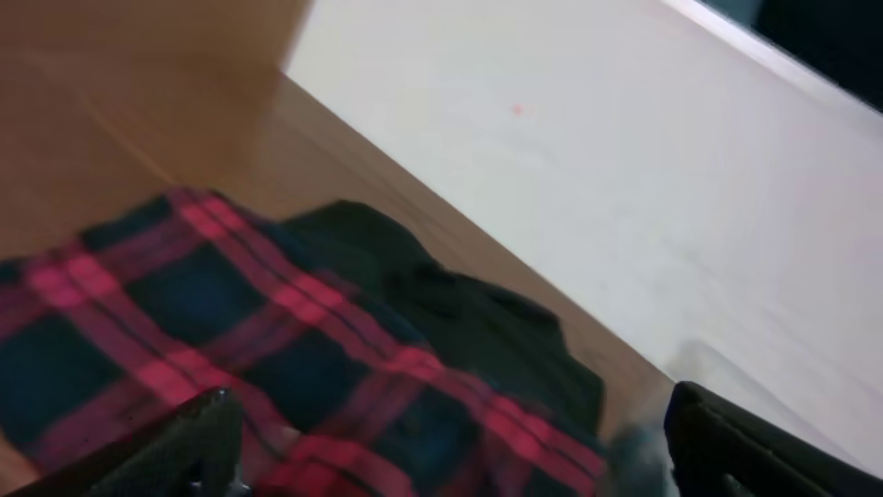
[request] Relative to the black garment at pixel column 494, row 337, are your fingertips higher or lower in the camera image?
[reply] Lower
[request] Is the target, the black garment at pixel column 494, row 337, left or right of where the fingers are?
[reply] Right
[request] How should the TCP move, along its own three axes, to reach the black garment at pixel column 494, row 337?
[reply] 0.043 meters right, then 0.164 meters down, then 0.241 meters forward
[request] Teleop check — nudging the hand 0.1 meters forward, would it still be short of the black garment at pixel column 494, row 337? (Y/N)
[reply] Y
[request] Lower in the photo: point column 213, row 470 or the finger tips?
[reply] Point column 213, row 470
